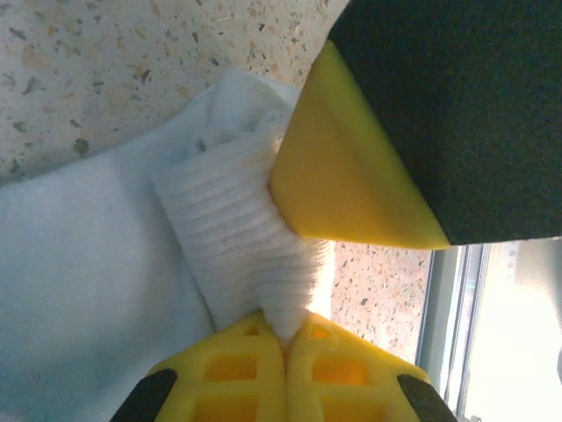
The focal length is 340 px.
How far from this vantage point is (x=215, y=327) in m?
0.09

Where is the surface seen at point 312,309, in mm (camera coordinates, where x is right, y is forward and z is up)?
(8, 83, -24)

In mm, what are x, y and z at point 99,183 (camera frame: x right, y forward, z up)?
(-44, 83, 7)

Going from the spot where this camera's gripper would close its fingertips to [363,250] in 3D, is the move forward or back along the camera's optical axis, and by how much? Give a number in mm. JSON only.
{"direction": "forward", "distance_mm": 69}

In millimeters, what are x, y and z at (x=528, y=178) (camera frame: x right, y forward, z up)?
(32, 44, 4)

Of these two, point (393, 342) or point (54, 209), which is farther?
point (393, 342)

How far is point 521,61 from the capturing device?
1.58 inches

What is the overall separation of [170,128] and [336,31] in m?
0.06

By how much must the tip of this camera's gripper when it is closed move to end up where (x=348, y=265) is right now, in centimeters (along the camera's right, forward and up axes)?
(2.9, 6.3, 0.9)

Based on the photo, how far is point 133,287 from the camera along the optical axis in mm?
91

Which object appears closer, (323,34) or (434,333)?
(323,34)

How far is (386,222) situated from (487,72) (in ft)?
0.08

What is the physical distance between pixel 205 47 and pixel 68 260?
0.223 ft

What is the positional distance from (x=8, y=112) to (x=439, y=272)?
0.25 meters

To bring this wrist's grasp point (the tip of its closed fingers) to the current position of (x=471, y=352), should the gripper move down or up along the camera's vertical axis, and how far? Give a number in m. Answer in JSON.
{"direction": "down", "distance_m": 0.082}

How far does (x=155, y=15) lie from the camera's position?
89 millimetres

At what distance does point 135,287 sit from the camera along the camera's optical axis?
91 millimetres

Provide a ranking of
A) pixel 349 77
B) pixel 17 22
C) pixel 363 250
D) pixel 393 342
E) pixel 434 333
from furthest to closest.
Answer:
pixel 434 333 > pixel 393 342 > pixel 363 250 > pixel 17 22 > pixel 349 77

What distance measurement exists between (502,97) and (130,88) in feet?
0.27

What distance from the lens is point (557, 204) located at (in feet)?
0.14

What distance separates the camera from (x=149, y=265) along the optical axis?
0.09 metres

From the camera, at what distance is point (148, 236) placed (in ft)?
0.30

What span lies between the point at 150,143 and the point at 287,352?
6.2 centimetres

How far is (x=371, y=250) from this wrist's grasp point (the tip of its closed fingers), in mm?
86

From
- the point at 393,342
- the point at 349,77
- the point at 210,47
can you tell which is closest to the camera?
the point at 349,77

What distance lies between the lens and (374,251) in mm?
169
